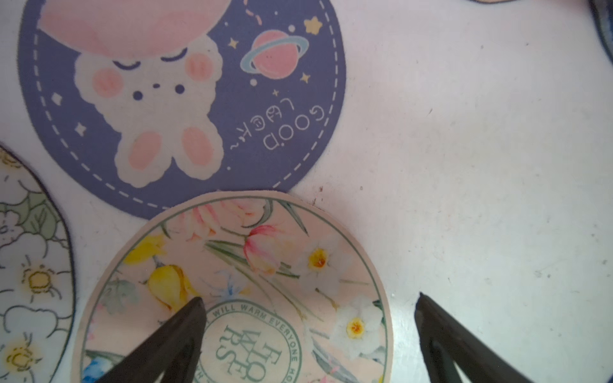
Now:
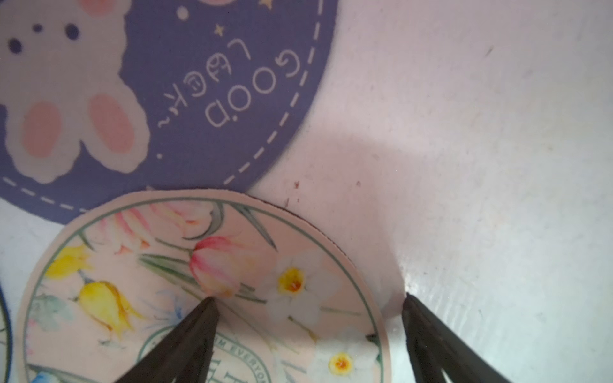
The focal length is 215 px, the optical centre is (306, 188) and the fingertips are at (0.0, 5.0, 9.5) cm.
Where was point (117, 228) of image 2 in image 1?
[193, 220]
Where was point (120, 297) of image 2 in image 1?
[184, 279]
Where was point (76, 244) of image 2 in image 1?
[156, 234]
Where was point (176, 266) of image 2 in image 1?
[233, 250]
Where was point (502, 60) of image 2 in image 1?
[438, 116]
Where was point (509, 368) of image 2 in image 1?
[475, 324]
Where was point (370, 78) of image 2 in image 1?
[365, 123]
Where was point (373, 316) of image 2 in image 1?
[377, 285]
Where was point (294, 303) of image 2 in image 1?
[319, 277]
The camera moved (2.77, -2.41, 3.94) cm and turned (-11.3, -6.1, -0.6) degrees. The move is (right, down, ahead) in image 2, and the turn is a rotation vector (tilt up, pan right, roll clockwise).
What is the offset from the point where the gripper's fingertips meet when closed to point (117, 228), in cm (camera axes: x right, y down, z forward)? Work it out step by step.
In image 1: (193, 220)
Lens distortion: small
Corrected for the turn = (193, 220) rotated by (11.3, 6.1, 0.6) degrees = (222, 176)
Disparity in x = 222 − 117 = 105 px
Pixels from centre = 222 − 306 = -84 px
Depth = (focal length × move right − pixels from centre × move ahead) / disparity = (215 × 2.77 − (-84) × 3.94) / 105 = (595.55 − (-330.96)) / 105 = 926.51 / 105 = 8.8 cm
Right of the camera = (x − centre x) × depth / focal length = (117 − 306) × 8.8 / 215 = -7.7 cm
Down from the camera = (y − centre y) × depth / focal length = (228 − 188) × 8.8 / 215 = 1.6 cm
From the fingertips = (right, down, depth) − fingertips = (-7.7, 1.6, 8.8) − (0.0, 5.0, 9.5) = (-7.7, -3.4, -0.7) cm
Would the fingertips close on that exact spot? no
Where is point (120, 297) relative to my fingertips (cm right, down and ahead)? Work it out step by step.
In image 1: (184, 279)
Lens distortion: small
Corrected for the turn = (184, 279) rotated by (11.3, 6.1, 0.6) degrees = (218, 228)
Disparity in x = 218 − 120 = 98 px
Pixels from centre = 218 − 306 = -88 px
Depth = (focal length × move right − pixels from centre × move ahead) / disparity = (215 × 2.77 − (-88) × 3.94) / 98 = (595.55 − (-346.72)) / 98 = 942.27 / 98 = 9.6 cm
Right of the camera ≈ -8.4 cm
Down from the camera ≈ 4.6 cm
From the fingertips = (right, down, depth) − fingertips = (-8.4, 4.6, 9.6) − (0.0, 5.0, 9.5) = (-8.4, -0.4, 0.1) cm
Would the fingertips close on that exact spot? no
